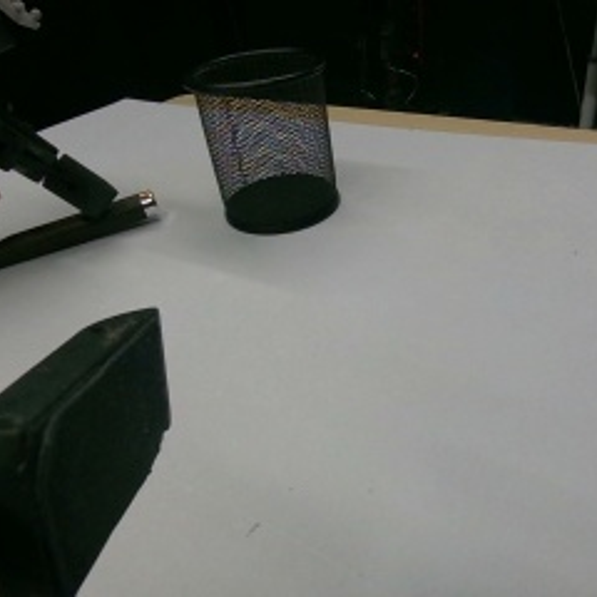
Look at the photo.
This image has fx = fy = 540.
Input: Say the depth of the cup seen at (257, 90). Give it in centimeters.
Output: 30.4
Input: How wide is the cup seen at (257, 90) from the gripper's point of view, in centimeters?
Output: 7.5
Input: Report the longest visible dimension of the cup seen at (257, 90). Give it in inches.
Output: 4.9
